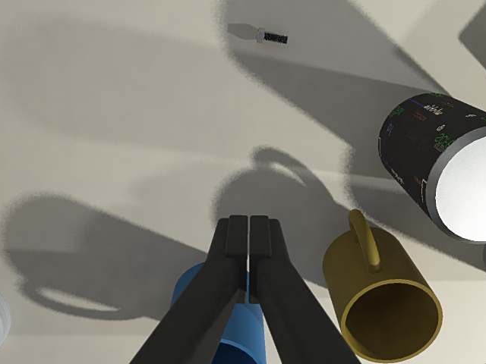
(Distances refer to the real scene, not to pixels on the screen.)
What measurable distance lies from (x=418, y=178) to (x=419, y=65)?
112 mm

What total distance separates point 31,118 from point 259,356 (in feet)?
0.81

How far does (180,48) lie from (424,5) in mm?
179

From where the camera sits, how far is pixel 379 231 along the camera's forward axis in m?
0.39

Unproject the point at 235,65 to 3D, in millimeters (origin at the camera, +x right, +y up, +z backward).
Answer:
(-6, 87, -348)

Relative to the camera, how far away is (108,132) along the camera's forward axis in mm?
366

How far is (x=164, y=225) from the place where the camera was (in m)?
0.40

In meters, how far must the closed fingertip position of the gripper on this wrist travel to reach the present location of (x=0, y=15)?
0.28

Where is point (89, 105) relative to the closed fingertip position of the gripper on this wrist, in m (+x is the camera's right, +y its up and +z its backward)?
(-0.119, 0.080, -0.181)

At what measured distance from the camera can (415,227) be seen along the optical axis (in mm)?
396

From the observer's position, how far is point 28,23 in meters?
0.34

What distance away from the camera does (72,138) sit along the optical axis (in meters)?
0.37

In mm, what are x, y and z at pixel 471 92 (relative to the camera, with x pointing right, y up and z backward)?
(175, 68, -356)

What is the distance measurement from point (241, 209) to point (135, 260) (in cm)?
10.3

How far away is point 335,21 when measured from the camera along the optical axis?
1.108ft

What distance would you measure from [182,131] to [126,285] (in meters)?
0.15

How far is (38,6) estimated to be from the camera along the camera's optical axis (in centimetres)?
33.4

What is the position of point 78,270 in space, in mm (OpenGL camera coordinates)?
(-144, -77, -409)

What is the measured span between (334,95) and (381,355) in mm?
198

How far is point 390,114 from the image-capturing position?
13.98 inches
